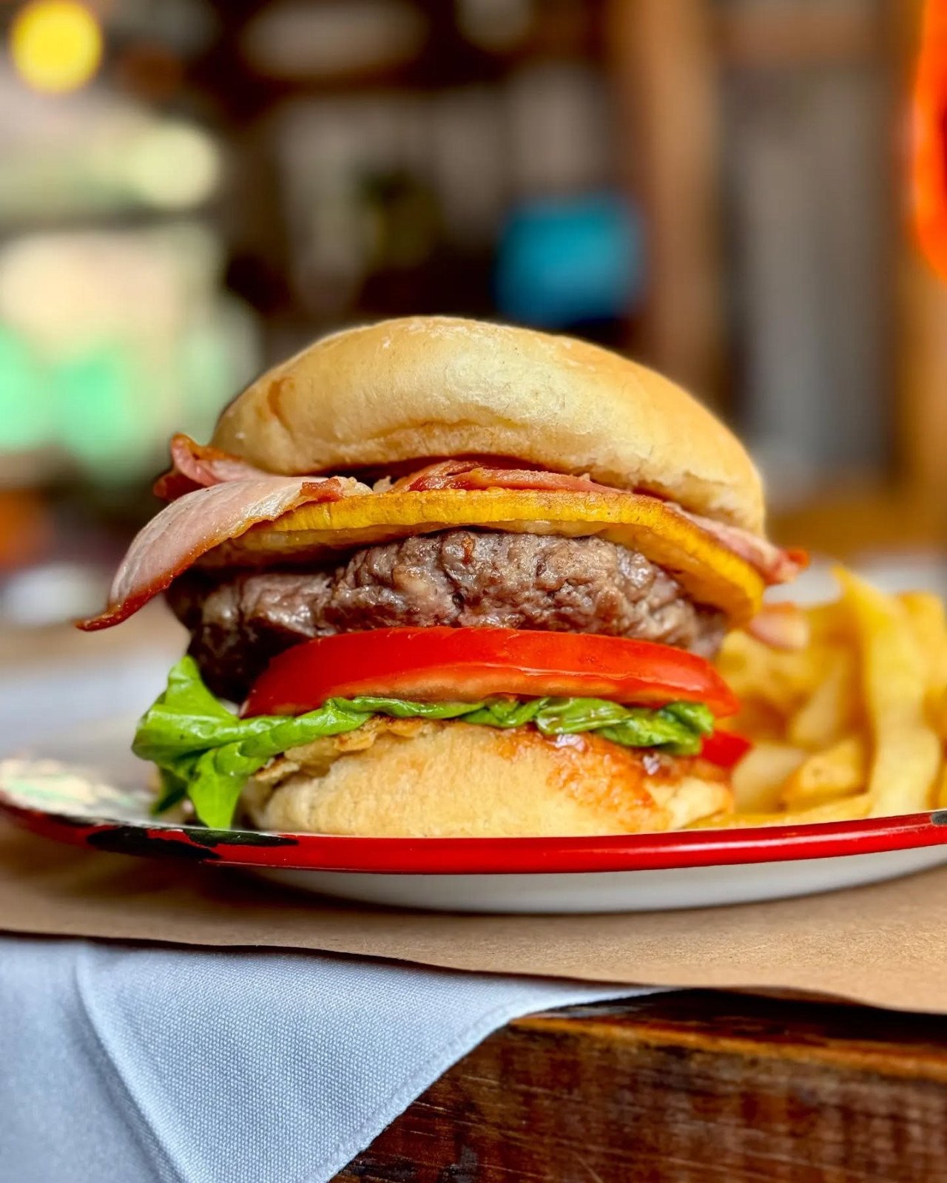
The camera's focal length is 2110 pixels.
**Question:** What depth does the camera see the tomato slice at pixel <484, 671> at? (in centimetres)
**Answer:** 41.5 cm

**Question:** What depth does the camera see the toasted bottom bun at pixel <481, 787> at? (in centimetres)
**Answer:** 41.9 cm

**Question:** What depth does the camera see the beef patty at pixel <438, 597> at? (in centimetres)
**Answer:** 42.3 cm

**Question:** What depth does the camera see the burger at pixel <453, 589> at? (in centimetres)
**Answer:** 42.4 cm

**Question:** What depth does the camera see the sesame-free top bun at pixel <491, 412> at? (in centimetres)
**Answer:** 41.9 cm

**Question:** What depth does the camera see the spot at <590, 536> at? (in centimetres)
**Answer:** 42.8 cm

